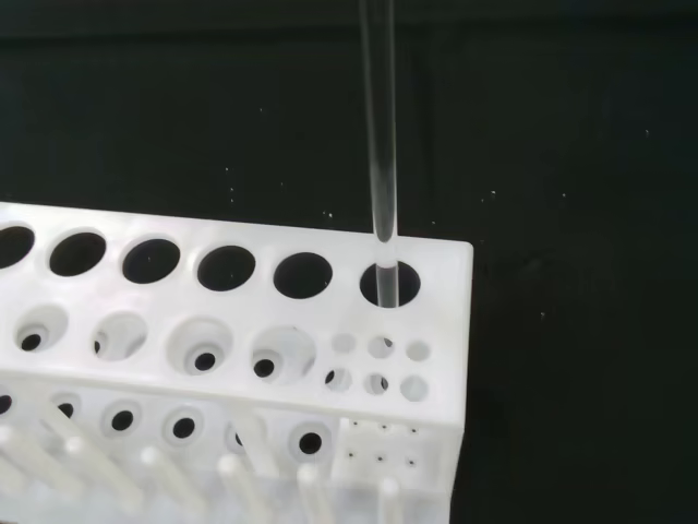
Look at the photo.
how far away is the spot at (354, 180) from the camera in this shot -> It's roughly 382 mm from the lens.
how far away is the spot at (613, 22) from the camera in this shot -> It's roughly 449 mm from the lens.
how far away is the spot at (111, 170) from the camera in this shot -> It's roughly 396 mm from the lens.
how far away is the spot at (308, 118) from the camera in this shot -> It's roughly 413 mm from the lens.
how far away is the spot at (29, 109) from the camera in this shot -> It's roughly 431 mm from the lens.
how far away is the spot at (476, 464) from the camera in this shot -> It's roughly 287 mm from the lens.
